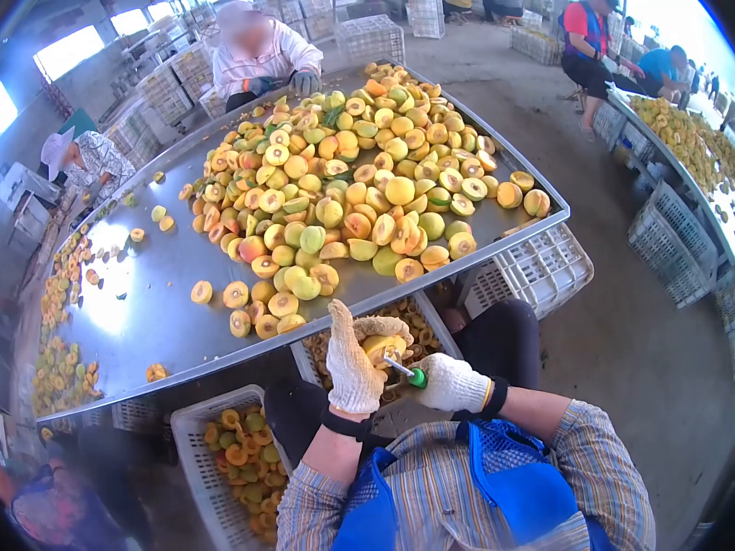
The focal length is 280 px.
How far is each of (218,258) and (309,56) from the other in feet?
3.048

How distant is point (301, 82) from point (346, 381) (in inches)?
39.59

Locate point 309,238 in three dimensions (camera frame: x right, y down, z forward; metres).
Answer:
(-0.117, -0.075, 0.564)

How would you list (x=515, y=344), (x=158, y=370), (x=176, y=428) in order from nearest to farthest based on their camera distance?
(x=515, y=344)
(x=158, y=370)
(x=176, y=428)

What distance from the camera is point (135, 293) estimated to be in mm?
691

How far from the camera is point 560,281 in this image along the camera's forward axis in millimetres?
572

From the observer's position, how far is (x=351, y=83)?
1094 millimetres

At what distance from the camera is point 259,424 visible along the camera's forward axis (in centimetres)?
68.8

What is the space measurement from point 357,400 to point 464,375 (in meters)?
0.154

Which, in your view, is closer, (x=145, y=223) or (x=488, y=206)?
(x=488, y=206)

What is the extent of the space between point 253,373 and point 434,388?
2.408ft

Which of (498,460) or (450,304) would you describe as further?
(450,304)

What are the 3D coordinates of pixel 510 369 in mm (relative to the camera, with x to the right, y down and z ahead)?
(247, 163, 423)

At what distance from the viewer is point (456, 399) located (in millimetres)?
340

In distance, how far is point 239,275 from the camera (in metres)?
0.633

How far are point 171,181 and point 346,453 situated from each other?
120.0cm

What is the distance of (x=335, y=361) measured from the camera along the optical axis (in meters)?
0.321

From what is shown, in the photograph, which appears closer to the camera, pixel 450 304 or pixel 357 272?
pixel 357 272

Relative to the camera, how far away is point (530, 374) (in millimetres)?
430

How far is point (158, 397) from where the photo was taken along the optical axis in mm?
881

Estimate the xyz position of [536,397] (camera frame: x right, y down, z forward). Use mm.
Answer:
(231, 166, 308)

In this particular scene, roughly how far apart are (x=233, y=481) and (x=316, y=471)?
60.6 cm

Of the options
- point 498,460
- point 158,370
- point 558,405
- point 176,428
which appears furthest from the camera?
point 176,428
